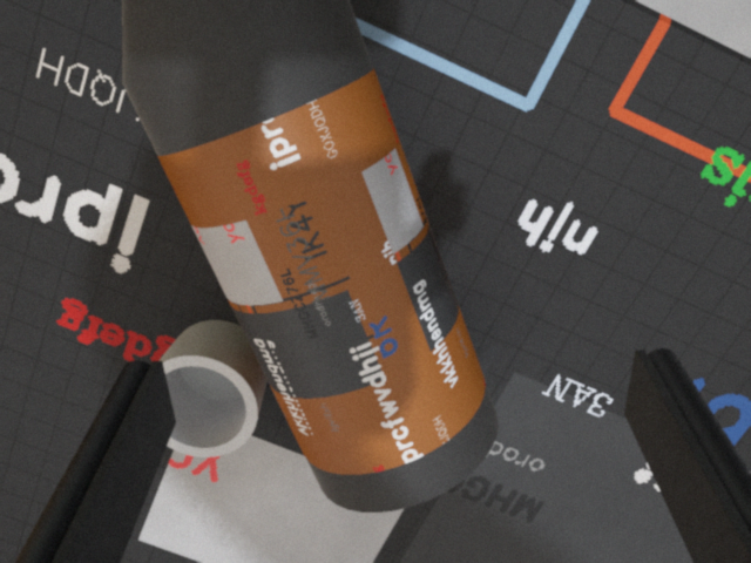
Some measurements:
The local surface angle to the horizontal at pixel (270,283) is 18°.
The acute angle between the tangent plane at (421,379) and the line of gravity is 57°.
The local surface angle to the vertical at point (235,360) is 2°.
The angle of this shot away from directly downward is 23°.
